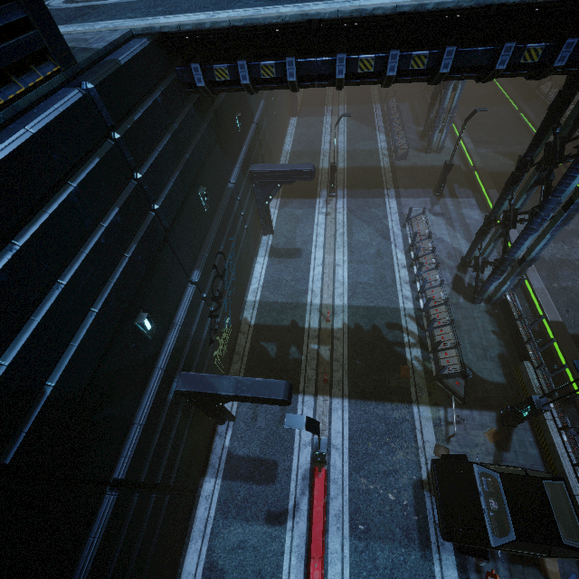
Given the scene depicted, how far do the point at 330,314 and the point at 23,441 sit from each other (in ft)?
42.7

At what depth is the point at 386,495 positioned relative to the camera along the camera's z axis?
35.9 feet

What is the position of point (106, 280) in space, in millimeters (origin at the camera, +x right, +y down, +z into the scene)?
(-3948, -185, 6238)

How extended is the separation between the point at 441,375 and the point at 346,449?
17.5ft

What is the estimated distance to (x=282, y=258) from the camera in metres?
18.6

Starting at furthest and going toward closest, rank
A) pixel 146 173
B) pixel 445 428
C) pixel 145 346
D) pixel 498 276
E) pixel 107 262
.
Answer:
pixel 498 276 → pixel 445 428 → pixel 145 346 → pixel 146 173 → pixel 107 262

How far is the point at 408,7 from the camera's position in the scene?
20.5ft

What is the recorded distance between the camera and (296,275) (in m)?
17.7

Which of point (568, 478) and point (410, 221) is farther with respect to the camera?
point (410, 221)

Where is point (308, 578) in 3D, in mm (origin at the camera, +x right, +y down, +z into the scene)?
(614, 9563, 9578)

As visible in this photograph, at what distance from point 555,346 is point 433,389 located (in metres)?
7.32

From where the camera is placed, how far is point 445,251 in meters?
17.8

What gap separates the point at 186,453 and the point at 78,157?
30.7 ft

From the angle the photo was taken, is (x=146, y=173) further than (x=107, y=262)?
Yes

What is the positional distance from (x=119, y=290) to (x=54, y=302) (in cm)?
156

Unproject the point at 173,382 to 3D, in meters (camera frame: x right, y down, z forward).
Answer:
(-3.65, 2.91, 9.08)

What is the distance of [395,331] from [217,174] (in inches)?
447

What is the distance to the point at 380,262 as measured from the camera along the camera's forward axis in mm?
17703

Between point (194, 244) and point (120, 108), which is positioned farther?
point (194, 244)

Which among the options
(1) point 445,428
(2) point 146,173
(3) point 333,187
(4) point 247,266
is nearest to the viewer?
(2) point 146,173

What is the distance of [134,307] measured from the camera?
24.0 feet

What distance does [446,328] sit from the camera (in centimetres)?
1404

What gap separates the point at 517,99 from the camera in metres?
29.5
